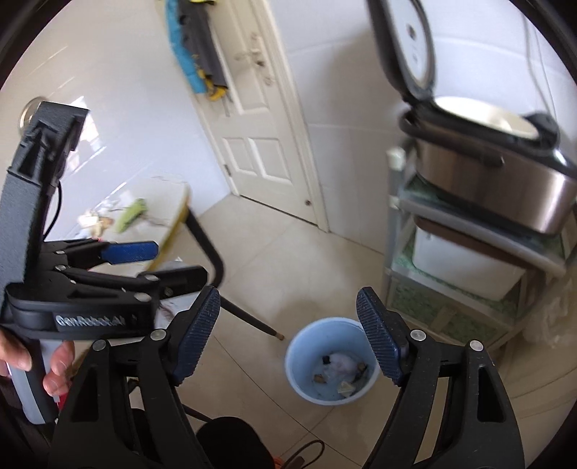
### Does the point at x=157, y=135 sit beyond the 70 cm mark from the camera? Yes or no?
yes

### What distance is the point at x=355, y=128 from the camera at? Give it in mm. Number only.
676

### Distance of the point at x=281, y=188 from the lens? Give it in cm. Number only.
127.8

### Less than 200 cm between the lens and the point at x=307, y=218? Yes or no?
yes

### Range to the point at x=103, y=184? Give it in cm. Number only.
111.6

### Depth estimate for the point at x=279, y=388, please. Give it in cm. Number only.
66.6

